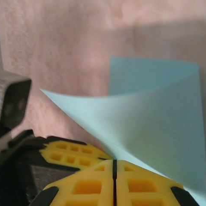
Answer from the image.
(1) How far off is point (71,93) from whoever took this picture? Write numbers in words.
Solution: two hundred eight millimetres
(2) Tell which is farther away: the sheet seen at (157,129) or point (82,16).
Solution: point (82,16)
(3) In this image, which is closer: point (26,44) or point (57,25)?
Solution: point (57,25)
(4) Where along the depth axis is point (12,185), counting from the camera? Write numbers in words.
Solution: one hundred twenty-eight millimetres
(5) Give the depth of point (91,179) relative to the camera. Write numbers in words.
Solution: seventy millimetres
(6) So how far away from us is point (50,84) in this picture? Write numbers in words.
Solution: two hundred sixty millimetres
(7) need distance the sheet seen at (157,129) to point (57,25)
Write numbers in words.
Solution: one hundred eighty-one millimetres
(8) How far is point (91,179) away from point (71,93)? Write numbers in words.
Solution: one hundred forty-eight millimetres
